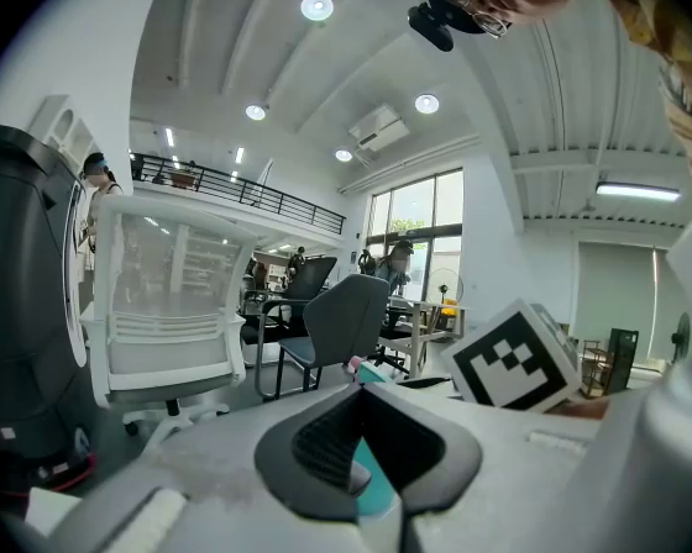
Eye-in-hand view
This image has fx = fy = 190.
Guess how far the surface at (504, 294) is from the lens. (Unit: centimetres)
Approximately 281.1 cm.
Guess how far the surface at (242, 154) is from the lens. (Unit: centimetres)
Approximately 461.9 cm.
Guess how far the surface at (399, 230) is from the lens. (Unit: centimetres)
Approximately 510.0 cm.
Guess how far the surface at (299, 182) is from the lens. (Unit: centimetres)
Approximately 562.5 cm.
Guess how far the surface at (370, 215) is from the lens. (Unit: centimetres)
Approximately 587.2 cm.
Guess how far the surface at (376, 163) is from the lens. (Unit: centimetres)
Approximately 523.2 cm.
